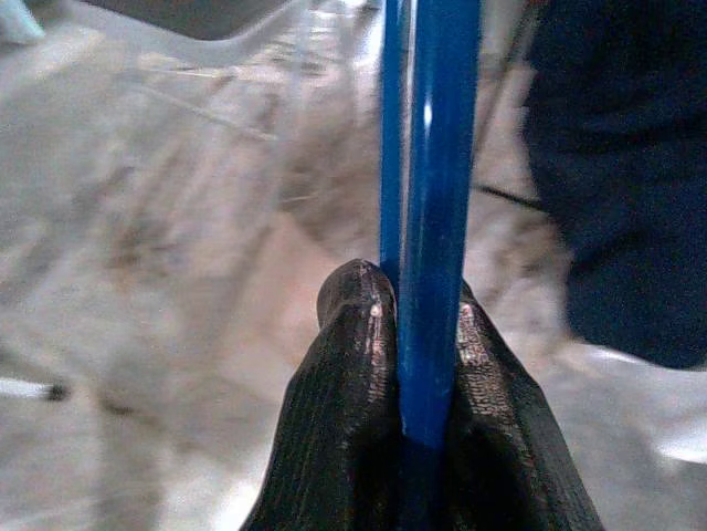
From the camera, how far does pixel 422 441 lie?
6.2 centimetres

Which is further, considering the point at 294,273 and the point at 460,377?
the point at 294,273

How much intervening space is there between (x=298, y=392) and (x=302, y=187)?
99.1cm

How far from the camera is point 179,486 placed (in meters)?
0.742

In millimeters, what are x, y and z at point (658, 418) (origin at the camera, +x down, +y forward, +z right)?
(293, 829, 567)

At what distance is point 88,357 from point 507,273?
0.841 metres

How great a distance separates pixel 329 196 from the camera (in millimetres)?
1017

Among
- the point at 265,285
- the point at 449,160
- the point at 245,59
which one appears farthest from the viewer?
the point at 265,285

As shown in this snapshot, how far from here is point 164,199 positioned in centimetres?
100.4

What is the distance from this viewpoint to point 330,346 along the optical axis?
67 millimetres

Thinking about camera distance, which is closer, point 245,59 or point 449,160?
point 449,160

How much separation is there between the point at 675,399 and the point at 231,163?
1051 millimetres

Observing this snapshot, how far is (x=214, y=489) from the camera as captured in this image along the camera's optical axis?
737 mm

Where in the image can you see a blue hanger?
(441, 134)

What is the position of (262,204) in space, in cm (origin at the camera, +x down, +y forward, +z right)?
(-12.8, 100.2, -20.8)

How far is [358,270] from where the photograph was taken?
0.087 metres

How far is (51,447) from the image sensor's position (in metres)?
0.779

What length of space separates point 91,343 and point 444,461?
3.116ft
